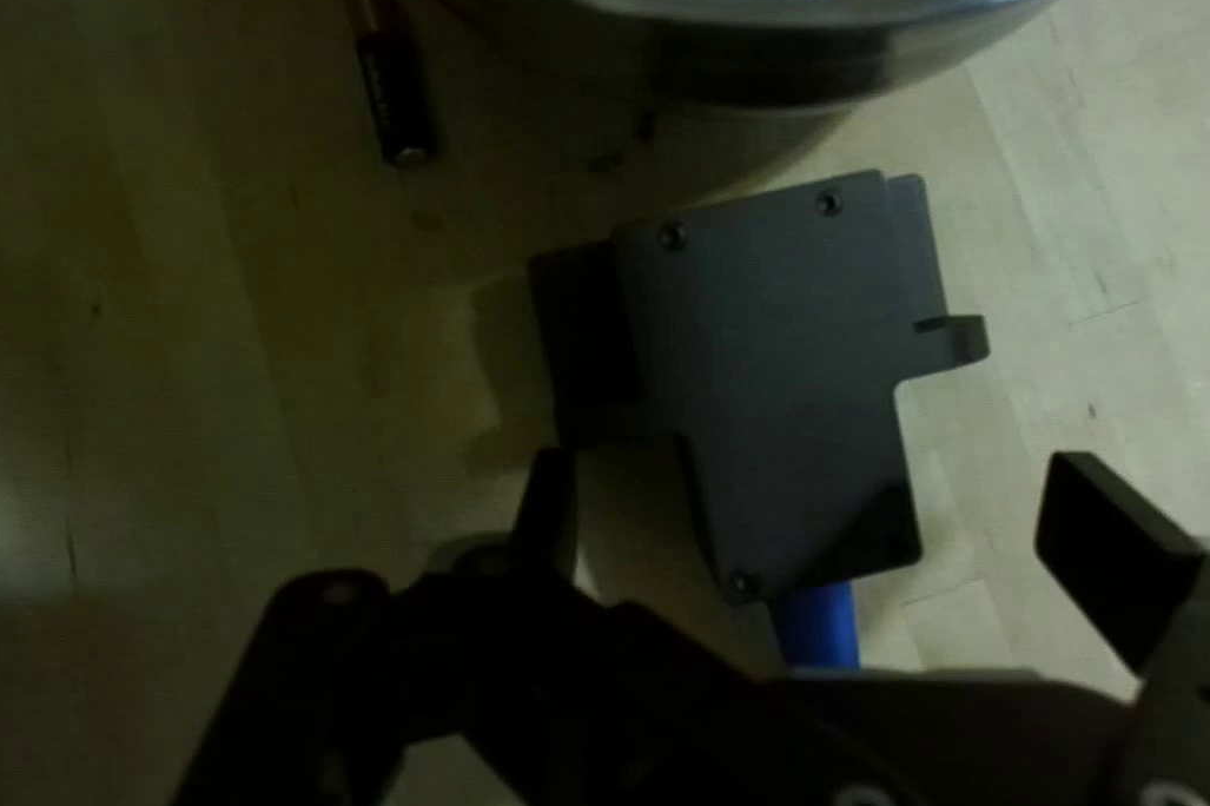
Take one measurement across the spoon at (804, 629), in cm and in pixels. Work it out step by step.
Physical size ≈ 1.9 cm
Opposite edges: (775, 633), (855, 624)
Apparent size = √((855 − 775)² + (633 − 624)²) = 81 px
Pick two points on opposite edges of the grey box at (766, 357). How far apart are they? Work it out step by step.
Physical size ≈ 8.6 cm
Opposite edges: (731, 200), (817, 585)
Apparent size = √((817 − 731)² + (585 − 200)²) = 394 px
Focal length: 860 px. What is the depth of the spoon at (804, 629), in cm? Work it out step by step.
Depth = focal length × physical size ÷ apparent size = 860 × 1.9 ÷ 81 = 20.2 cm
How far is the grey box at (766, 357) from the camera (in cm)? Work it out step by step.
Depth = focal length × physical size ÷ apparent size = 860 × 8.6 ÷ 394 = 18.8 cm
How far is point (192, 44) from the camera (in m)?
0.241
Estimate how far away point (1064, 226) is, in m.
0.241
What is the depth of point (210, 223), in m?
0.235
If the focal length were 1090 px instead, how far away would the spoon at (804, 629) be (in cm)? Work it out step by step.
Depth = focal length × physical size ÷ apparent size = 1090 × 1.9 ÷ 81 = 25.6 cm
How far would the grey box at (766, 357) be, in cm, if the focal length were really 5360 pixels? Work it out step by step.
Depth = focal length × physical size ÷ apparent size = 5360 × 8.6 ÷ 394 = 117.0 cm
